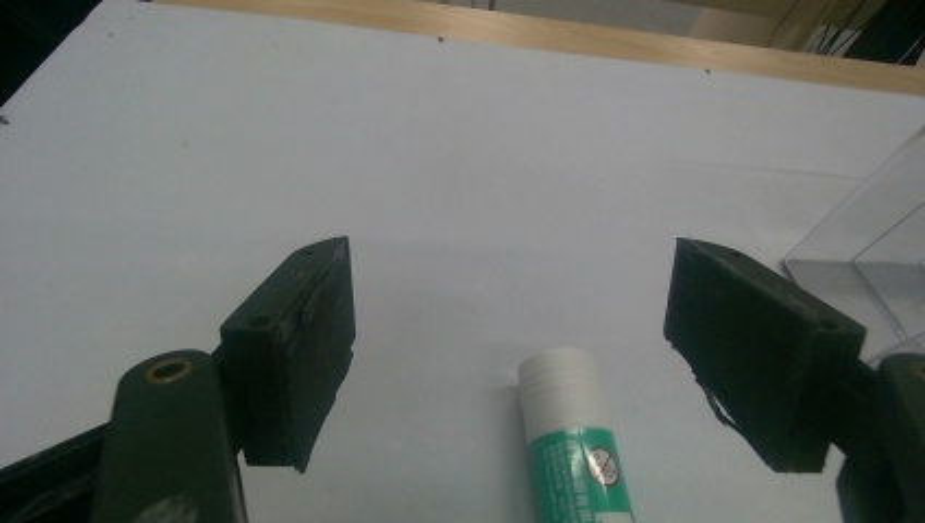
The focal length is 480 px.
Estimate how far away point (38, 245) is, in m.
0.172
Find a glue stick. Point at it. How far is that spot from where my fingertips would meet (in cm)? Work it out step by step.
Where the fingertips would meet: at (503, 292), depth ≈ 11.4 cm
Glue stick: at (579, 482), depth ≈ 12.6 cm
Ahead = object depth - fingertip depth = 12.6 - 11.4 = 1.2 cm
Right of the fingertips ≈ 2.2 cm
Down from the fingertips ≈ 5.2 cm
Total distance = sqrt(ahead^2 + right^2 + down^2) = sqrt(1.2^2 + 2.2^2 + 5.2^2) = 5.8 cm
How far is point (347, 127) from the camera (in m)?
0.243
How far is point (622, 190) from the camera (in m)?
0.246
